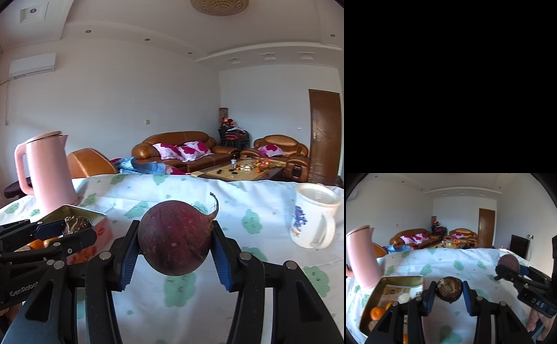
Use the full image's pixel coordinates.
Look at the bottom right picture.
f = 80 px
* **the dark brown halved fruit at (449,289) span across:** 0.037 m
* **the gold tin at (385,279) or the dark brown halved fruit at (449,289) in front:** the dark brown halved fruit
